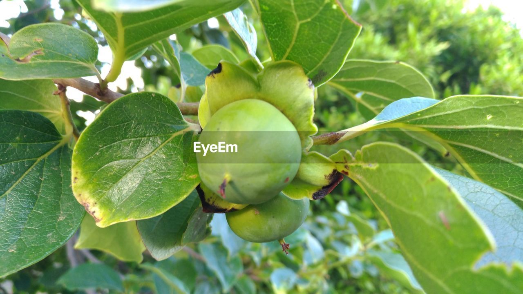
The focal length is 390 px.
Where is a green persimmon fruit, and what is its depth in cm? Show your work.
Position in the image: (251, 154)
Edges: (224, 198), (274, 107)
Span in the image = √((274 − 224)² + (198 − 107)²) = 104 px
Physical span ≈ 3.8 cm
Depth = focal length × physical span / span in the image = 390 × 3.8 / 104 = 14.2 cm
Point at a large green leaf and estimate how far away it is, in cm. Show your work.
Position in the image: (134, 160)
Edges: (90, 213), (177, 108)
Span in the image = √((177 − 90)² + (213 − 108)²) = 136 px
Physical span ≈ 5.5 cm
Depth = focal length × physical span / span in the image = 390 × 5.5 / 136 = 15.8 cm
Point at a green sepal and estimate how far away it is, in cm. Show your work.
Position in the image: (265, 89)
Edges: (206, 78), (314, 105)
Span in the image = √((314 − 206)² + (105 − 78)²) = 111 px
Physical span ≈ 4.5 cm
Depth = focal length × physical span / span in the image = 390 × 4.5 / 111 = 15.8 cm
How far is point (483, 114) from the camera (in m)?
0.16
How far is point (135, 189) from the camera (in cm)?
15.8
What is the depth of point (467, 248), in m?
0.10
